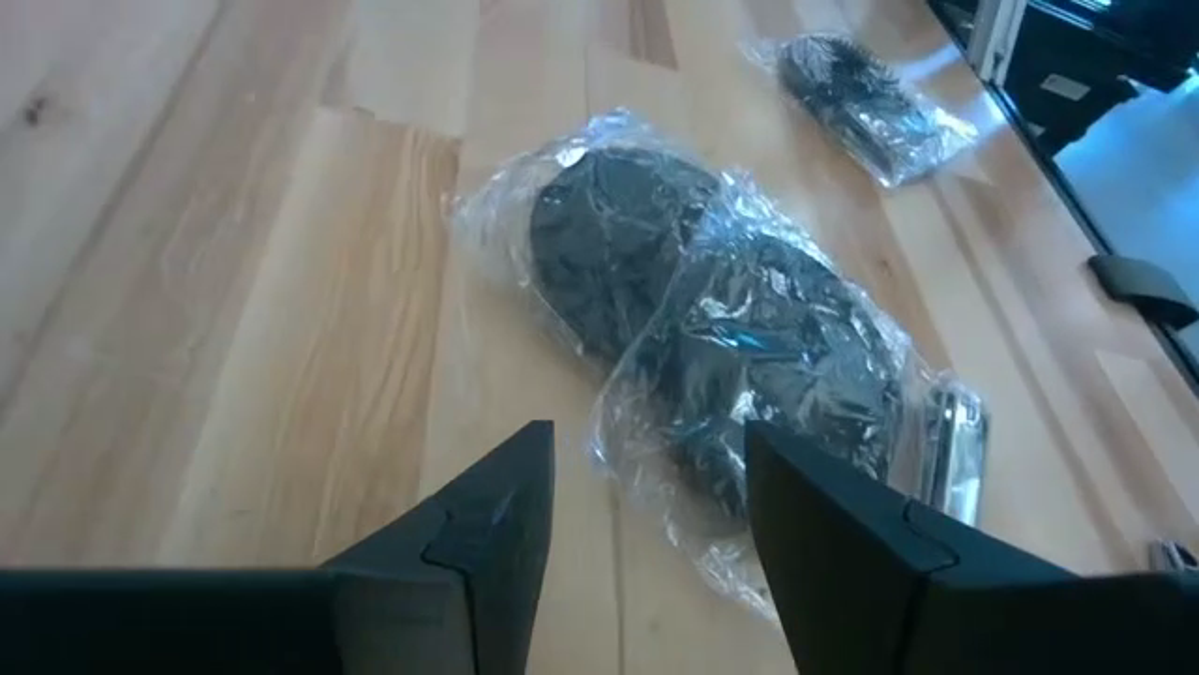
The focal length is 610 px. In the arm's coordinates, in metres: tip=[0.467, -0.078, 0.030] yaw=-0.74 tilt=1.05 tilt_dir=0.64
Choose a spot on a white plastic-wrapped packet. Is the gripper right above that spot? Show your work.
White plastic-wrapped packet: pixel (888, 124)
Where the gripper would land: (596, 526)
Error right in the image ≈ 0.139 m
Error up in the image ≈ 0.205 m
Image right, in the arm's axes = (cos(yaw), sin(yaw)) = (cos(-0.74), sin(-0.74)) = (0.738, -0.674)
Image up, in the arm's axes = (-sin(yaw), cos(yaw)) = (0.674, 0.738)
Move = error right · image right + error up · image up = 0.139 · (0.738, -0.674) + 0.205 · (0.674, 0.738) = (0.241, 0.058) m
Goal = tip + move = (0.467, -0.078) + (0.241, 0.058) = (0.708, -0.020) m
Length of the move = √(0.241² + 0.058²) = 0.248 m
Lined up (within 0.02 m)? 0.248 ≥ 0.02, so no
